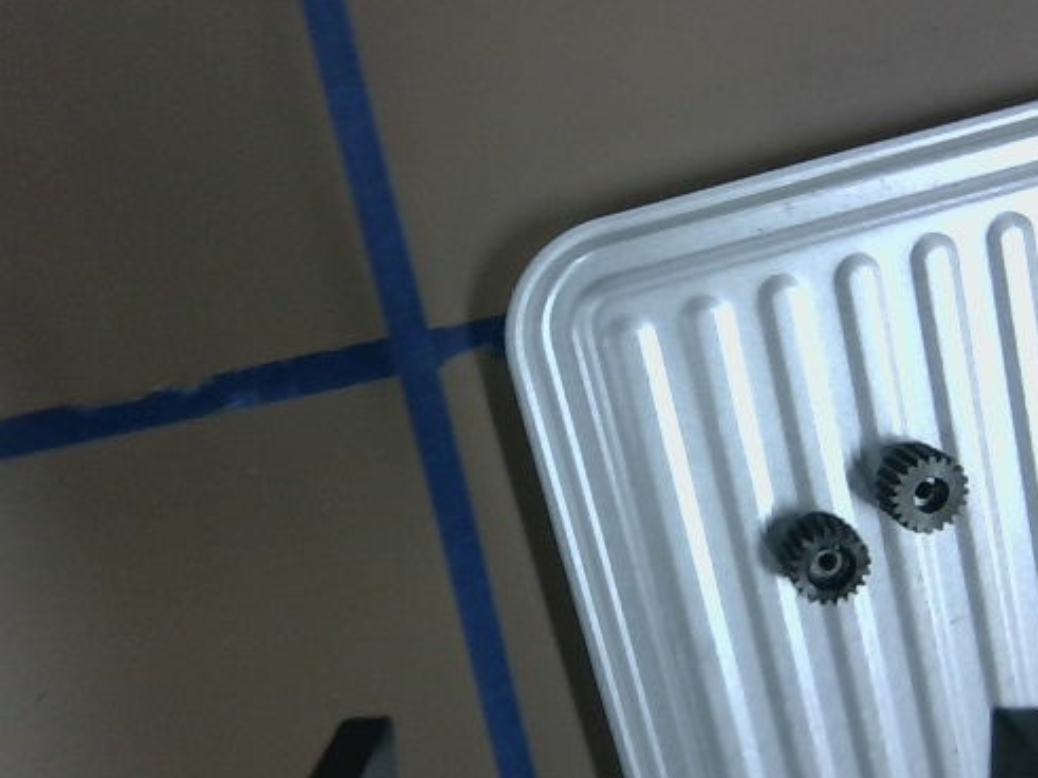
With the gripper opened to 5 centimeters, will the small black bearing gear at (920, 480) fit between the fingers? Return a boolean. True
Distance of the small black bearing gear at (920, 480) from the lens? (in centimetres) 25 centimeters
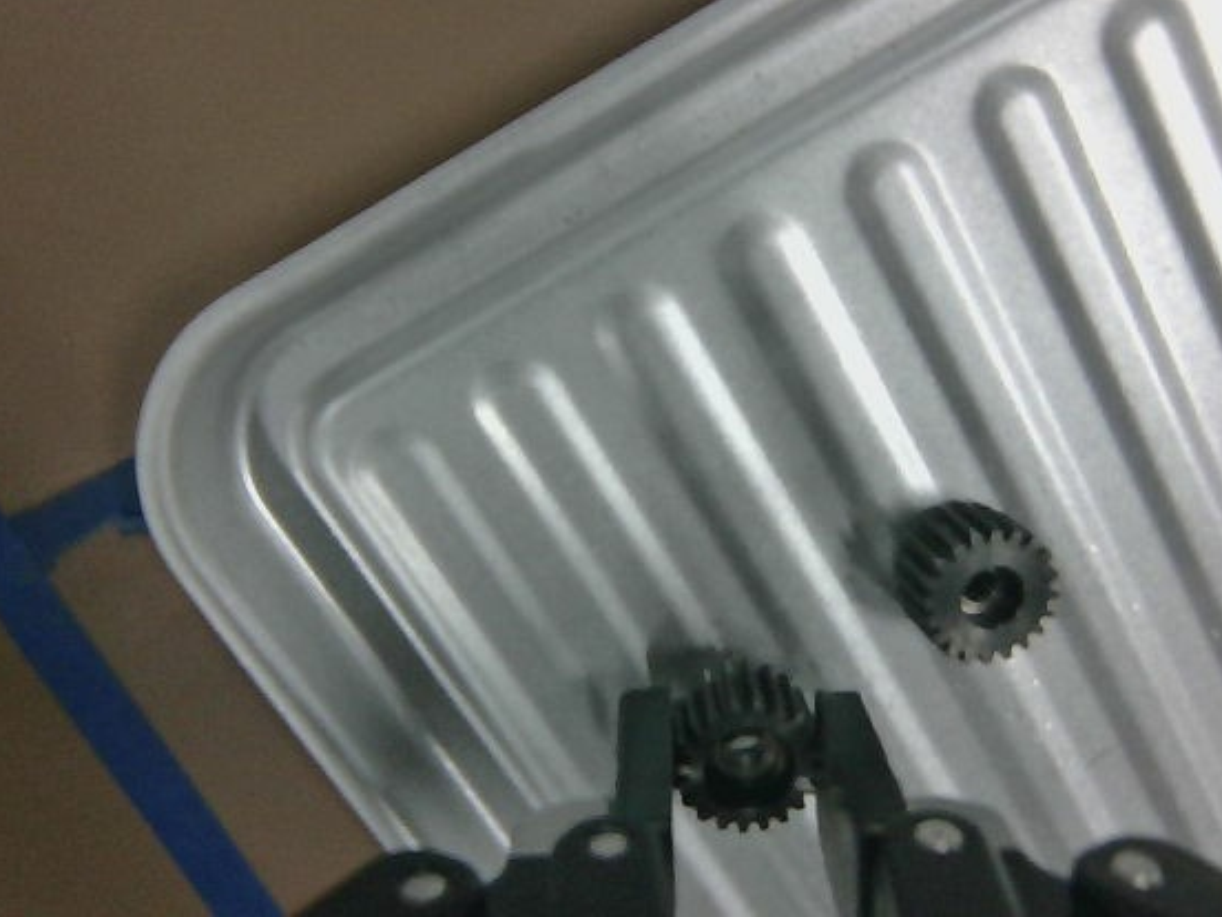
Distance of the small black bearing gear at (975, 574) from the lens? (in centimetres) 15 centimeters
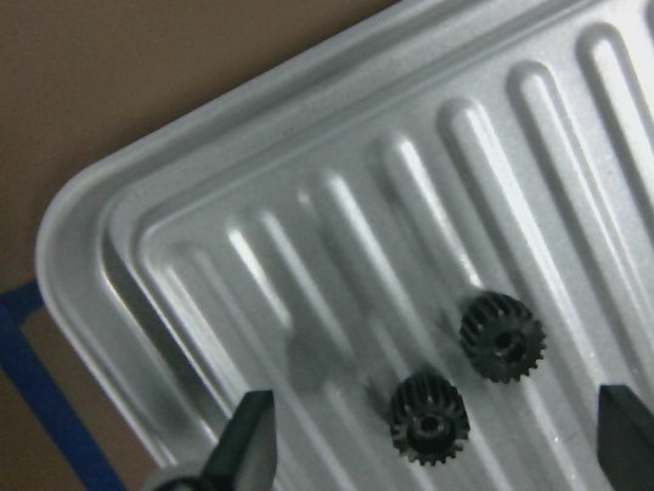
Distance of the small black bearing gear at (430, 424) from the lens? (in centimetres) 16 centimeters
